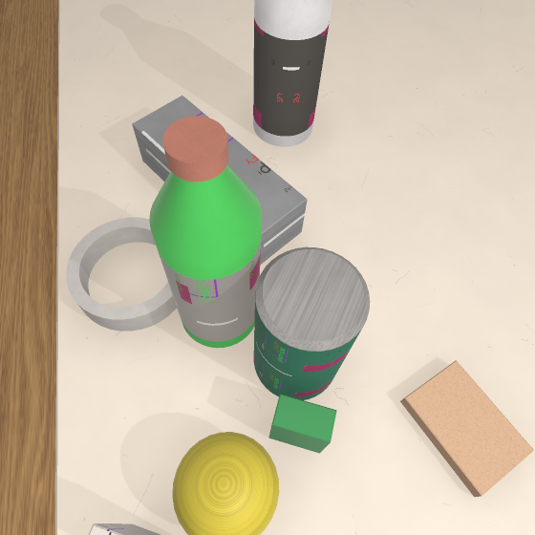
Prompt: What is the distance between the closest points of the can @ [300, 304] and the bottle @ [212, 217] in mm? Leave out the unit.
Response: 9

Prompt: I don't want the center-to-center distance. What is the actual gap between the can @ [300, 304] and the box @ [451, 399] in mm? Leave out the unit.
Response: 53

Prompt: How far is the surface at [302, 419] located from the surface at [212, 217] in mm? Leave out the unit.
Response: 145

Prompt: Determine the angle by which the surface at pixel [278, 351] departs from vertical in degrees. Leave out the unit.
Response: 0

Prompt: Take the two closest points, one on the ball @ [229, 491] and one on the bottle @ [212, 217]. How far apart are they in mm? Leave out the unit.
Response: 71

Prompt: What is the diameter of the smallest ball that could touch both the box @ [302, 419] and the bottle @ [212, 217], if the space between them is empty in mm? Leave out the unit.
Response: 61

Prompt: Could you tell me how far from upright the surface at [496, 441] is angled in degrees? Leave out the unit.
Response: 90

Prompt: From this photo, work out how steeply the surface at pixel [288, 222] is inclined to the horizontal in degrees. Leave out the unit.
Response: 90

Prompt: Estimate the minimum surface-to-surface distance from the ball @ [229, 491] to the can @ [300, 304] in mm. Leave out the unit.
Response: 40

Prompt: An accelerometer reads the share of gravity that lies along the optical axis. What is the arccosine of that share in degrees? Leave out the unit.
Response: 29

